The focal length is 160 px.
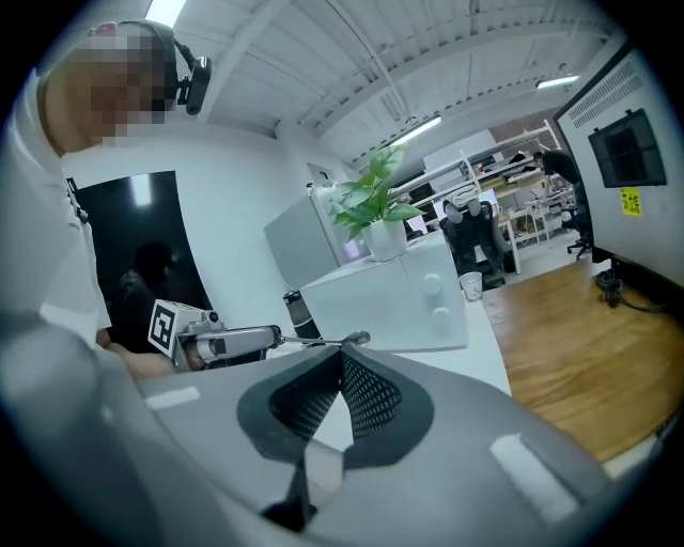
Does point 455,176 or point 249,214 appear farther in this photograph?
point 455,176

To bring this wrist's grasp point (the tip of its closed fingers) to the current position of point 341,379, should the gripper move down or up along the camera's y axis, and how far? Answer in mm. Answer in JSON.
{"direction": "down", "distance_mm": 23}

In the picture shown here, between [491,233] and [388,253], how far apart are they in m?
1.525

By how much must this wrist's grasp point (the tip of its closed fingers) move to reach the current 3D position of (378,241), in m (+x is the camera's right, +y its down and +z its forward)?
(0.082, -0.111, 0.226)

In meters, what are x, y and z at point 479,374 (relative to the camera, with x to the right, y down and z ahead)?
(0.263, 0.204, 0.224)

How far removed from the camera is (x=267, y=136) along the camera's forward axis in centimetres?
150.0

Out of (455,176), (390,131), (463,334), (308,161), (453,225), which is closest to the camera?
(463,334)

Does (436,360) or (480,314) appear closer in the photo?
(436,360)

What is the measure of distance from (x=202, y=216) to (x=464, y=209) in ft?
6.534

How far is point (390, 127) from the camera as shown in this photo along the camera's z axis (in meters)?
2.308

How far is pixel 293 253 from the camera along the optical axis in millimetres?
1079

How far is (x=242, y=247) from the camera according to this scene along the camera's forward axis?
1.028 metres

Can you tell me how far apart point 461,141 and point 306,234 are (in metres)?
4.216

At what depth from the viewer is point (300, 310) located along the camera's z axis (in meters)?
0.577

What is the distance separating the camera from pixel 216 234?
90.5cm

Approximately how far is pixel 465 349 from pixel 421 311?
147mm

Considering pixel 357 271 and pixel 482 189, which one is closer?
pixel 357 271

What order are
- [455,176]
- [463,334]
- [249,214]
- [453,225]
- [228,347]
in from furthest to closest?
[455,176] → [453,225] → [249,214] → [463,334] → [228,347]

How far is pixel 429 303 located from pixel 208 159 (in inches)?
66.63

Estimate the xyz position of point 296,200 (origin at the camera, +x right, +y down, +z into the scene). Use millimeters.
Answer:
(-480, -712, 1553)

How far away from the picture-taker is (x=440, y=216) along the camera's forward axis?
2246 mm

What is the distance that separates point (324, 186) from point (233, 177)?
0.941m

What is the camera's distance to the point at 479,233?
118.6cm

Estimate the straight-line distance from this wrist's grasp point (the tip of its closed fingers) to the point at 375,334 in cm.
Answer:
35.5

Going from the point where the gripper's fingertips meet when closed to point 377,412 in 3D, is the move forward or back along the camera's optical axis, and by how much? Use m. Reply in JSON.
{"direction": "back", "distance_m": 0.038}

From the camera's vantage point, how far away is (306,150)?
1.648 m

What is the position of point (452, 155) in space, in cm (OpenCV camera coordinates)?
(245.4, -256.5, 277.0)
